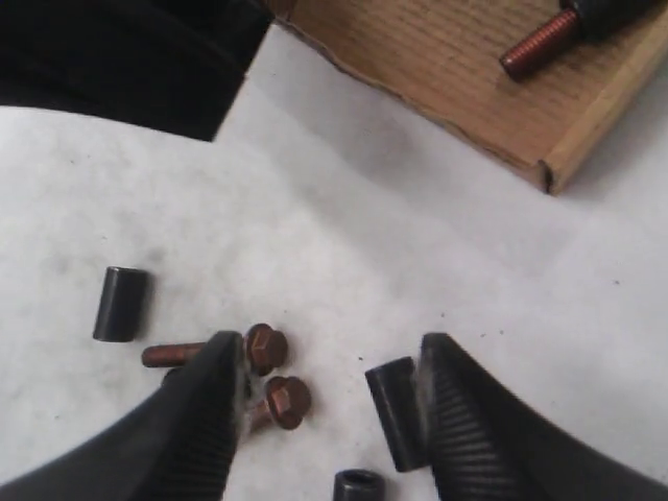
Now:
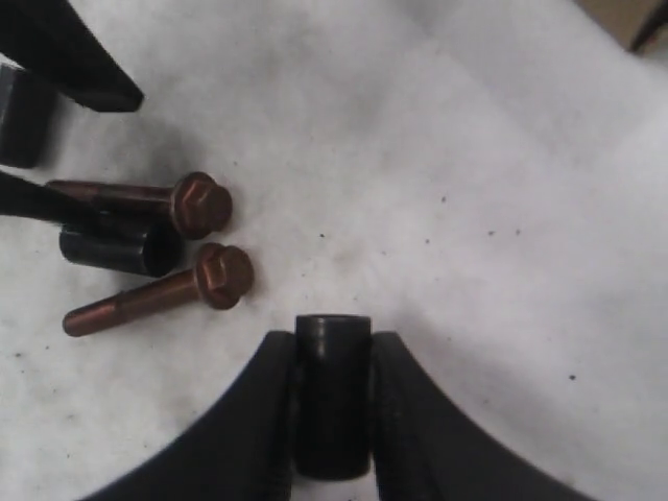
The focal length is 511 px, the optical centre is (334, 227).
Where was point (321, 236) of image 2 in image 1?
[360, 359]
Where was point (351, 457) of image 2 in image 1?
moved
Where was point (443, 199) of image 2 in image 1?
[442, 315]
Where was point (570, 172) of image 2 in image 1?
[527, 283]
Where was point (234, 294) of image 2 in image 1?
[298, 416]
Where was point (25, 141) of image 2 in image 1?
[128, 320]
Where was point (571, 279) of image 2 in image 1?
[548, 362]
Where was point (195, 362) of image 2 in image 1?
[274, 480]
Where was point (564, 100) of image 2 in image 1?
[510, 233]
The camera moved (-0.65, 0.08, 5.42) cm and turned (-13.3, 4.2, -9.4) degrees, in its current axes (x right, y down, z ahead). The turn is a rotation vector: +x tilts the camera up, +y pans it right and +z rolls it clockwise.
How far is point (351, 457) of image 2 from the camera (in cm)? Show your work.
Match in image 1: it moved, so can't triangulate
Depth by eye ≈ 10.5 cm
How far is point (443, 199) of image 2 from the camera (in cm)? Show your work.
Match in image 1: (442, 315)
Lens distortion: small
With the camera's turn undone = (442, 315) rotated by (13.3, -4.2, 9.4) degrees = (396, 209)
Shift in x = 396 - 443 = -47 px
Pixels from centre = 396 - 334 = 62 px
Depth = (focal length · move right - pixels from centre · move ahead) / shift = (511 · (-0.65) - 62 · 5.42) / (-47) = (-332.15 - 336.04) / (-47) = -668.19 / (-47) = 14.2 cm
